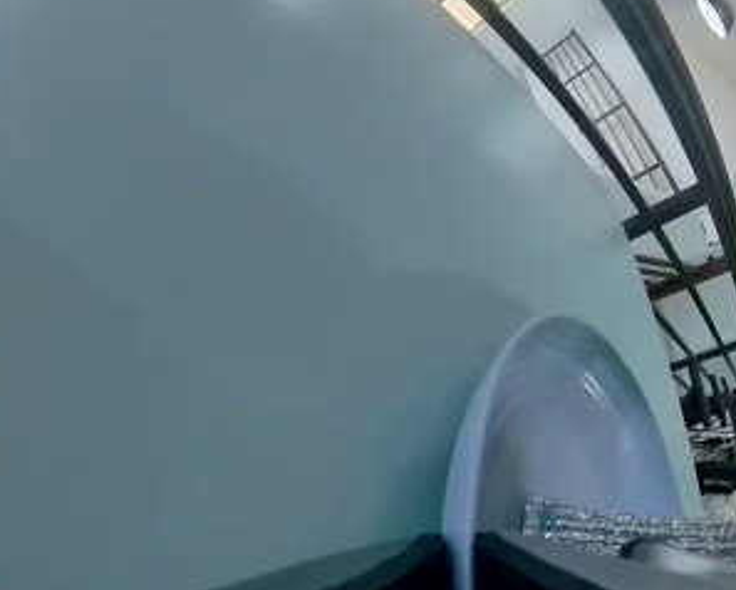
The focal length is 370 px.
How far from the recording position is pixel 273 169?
6.03 inches

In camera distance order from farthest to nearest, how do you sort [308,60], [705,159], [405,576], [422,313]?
[705,159], [308,60], [422,313], [405,576]

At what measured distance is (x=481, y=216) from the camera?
248 mm

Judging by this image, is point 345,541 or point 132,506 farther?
point 345,541

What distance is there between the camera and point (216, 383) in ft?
0.339

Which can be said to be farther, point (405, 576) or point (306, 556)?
point (306, 556)

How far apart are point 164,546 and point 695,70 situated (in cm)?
600.2

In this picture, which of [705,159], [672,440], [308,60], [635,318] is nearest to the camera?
[308,60]

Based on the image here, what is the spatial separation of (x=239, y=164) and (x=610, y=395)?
0.239 metres

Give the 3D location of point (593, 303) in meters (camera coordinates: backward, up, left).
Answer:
(-0.322, -0.003, -0.217)

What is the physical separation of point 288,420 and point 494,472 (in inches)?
3.48

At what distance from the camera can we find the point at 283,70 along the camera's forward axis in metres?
0.187

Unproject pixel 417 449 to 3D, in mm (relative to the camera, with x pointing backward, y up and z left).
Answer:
(-131, -58, -17)

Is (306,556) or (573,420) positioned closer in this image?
(306,556)

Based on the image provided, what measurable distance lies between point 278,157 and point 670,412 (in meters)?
0.528

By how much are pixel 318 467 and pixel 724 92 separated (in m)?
5.611

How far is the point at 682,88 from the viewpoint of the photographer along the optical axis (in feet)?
1.814

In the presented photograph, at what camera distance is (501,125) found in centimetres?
37.6

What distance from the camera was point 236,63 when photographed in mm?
168

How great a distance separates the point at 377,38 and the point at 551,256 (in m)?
0.230

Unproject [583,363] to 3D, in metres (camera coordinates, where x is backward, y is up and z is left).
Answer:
(-0.195, -0.038, -0.127)

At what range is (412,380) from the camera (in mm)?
145

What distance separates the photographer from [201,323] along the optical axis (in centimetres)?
10.9
